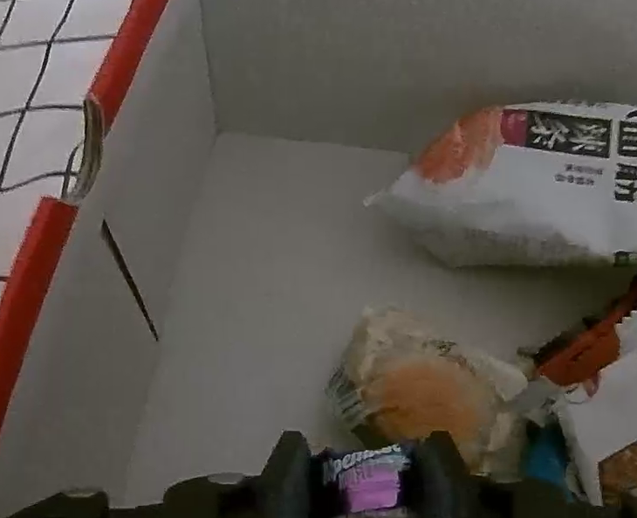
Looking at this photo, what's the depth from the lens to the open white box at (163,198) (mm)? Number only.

200

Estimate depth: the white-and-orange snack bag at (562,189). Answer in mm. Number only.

202

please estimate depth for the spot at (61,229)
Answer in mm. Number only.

128

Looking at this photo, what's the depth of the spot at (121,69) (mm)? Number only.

149

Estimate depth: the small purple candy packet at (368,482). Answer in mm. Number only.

121

